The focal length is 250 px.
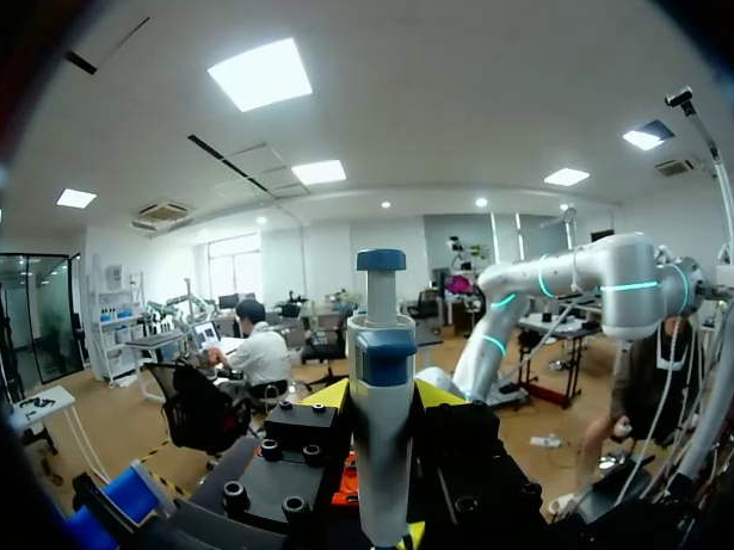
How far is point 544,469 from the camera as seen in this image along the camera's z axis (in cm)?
92.1

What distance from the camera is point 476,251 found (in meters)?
2.21

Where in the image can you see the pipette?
(380, 370)

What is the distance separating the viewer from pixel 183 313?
7.416 feet

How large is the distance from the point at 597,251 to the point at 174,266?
6186 mm

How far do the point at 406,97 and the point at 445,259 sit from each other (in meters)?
4.02

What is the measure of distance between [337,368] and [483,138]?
3.42m

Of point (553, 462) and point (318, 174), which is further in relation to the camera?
point (318, 174)

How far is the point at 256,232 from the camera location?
17.096 ft

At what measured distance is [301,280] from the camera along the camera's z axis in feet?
16.95

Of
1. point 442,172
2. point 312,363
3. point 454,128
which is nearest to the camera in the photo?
point 454,128

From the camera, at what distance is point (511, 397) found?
1813 millimetres

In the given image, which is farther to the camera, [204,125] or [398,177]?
[398,177]

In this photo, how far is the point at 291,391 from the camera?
2633mm

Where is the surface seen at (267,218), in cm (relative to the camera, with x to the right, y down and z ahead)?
(-184.6, -105.3, 440.0)

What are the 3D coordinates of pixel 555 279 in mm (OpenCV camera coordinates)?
(388, 5, 420)

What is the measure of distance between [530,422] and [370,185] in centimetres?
361.9

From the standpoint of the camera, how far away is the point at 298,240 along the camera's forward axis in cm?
520.5
